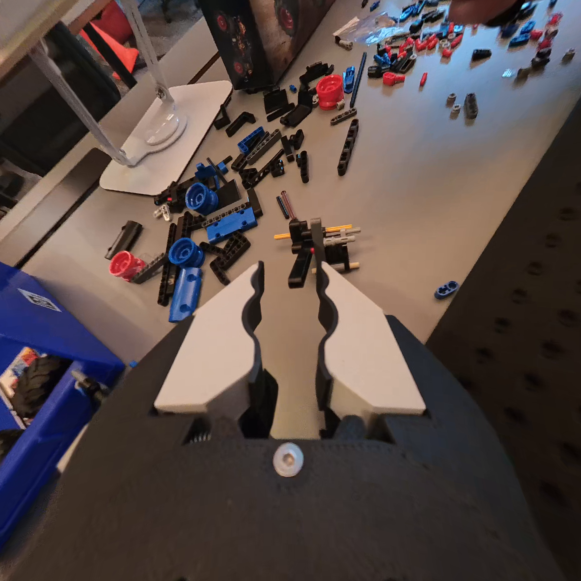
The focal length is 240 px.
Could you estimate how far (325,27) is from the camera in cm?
36.2

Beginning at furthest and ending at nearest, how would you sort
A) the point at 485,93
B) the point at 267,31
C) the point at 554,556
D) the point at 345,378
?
1. the point at 267,31
2. the point at 485,93
3. the point at 554,556
4. the point at 345,378

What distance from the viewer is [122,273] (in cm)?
26.7

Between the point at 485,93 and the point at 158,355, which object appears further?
the point at 485,93

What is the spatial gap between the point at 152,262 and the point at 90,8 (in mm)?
1605

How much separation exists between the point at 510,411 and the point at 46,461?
328 millimetres

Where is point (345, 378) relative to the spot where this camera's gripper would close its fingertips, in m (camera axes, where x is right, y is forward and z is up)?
(0.015, -0.082, -0.040)

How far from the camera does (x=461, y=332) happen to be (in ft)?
0.493

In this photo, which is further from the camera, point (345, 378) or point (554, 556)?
point (554, 556)

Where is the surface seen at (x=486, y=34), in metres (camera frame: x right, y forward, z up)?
(0.211, 0.262, 0.275)

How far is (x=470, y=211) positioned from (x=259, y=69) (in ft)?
1.051

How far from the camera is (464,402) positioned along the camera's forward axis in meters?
0.064

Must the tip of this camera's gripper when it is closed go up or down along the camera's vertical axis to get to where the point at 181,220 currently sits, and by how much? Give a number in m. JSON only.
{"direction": "up", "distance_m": 0.067}

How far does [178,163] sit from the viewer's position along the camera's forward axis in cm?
34.0

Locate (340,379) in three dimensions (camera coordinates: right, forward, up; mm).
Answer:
(14, 69, -25)

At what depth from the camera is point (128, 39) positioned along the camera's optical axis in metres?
2.681

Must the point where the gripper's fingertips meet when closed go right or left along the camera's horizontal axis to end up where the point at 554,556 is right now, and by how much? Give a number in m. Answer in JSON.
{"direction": "right", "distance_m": 0.116}

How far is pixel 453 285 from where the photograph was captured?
17.5cm

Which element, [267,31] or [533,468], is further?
[267,31]

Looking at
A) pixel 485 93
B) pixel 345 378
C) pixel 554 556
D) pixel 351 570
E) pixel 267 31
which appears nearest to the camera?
pixel 351 570

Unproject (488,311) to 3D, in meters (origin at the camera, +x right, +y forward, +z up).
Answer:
(0.121, 0.149, -0.013)

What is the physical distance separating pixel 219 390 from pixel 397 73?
1.233 feet

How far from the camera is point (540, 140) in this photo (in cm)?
20.0

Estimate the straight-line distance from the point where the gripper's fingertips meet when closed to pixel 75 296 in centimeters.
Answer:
31.1

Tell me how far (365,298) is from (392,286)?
0.102 meters

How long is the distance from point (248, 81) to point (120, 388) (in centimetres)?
42.1

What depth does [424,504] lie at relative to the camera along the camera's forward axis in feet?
0.142
